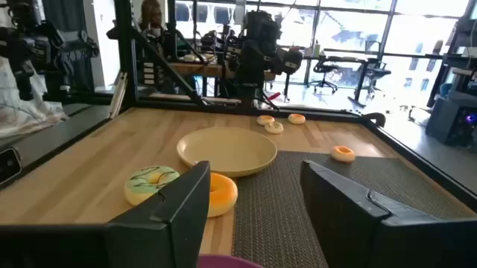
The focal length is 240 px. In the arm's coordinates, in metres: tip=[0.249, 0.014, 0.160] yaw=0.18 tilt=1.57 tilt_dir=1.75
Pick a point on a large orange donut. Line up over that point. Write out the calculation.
Large orange donut: at (220, 191)
Where the gripper would land: below the image
Gap right in the image ~ -0.031 m
Gap up in the image ~ 0.198 m
Image right, in the arm's axes = (cos(yaw), sin(yaw)) = (cos(0.18), sin(0.18)) = (0.984, 0.179)
Image up, in the arm's axes = (-sin(yaw), cos(yaw)) = (-0.179, 0.984)
Move = gap right * image right + gap up * image up = -0.031 * (0.984, 0.179) + 0.198 * (-0.179, 0.984) = (-0.066, 0.189) m
Target = tip + move = (0.249, 0.014) + (-0.066, 0.189) = (0.183, 0.203) m
Length of the move = sqrt((-0.066)**2 + 0.189**2) = 0.200 m
Already lined up (within 0.02 m)? 0.200 >= 0.02, so no
